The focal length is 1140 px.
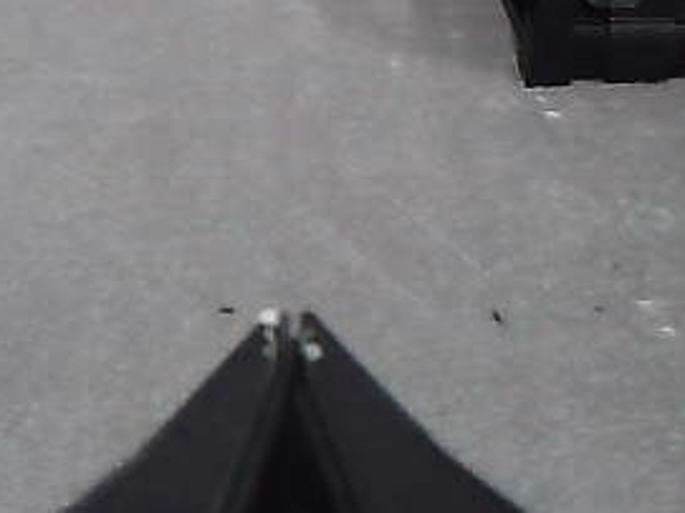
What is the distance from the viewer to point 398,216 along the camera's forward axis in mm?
348

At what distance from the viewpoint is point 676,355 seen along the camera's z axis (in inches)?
12.11

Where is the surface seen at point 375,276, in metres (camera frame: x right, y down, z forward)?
(0.009, 0.006, 0.326)

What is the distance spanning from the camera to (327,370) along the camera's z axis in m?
0.116

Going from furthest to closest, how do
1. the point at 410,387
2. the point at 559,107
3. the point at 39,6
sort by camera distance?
the point at 39,6 > the point at 559,107 > the point at 410,387

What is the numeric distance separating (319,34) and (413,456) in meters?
0.351

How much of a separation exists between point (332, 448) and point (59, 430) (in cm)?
19.2

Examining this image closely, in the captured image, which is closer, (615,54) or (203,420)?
(203,420)

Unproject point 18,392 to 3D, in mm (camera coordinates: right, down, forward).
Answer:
(-80, 34, 286)

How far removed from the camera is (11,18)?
1.420 feet

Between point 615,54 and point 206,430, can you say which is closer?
point 206,430

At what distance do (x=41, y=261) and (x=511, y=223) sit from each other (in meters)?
0.138

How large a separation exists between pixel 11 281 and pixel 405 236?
0.372 feet

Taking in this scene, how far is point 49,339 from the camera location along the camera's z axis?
30.1cm

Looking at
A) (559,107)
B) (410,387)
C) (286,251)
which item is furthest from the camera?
(559,107)

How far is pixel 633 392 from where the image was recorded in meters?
0.297

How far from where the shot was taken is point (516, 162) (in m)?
0.372

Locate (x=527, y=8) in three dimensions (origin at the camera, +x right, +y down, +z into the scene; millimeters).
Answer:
(67, -90, 412)

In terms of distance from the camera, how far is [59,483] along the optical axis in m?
0.266

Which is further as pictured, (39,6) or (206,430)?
(39,6)

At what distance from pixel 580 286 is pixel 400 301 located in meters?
0.051

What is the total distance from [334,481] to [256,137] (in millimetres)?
290

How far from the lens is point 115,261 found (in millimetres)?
326
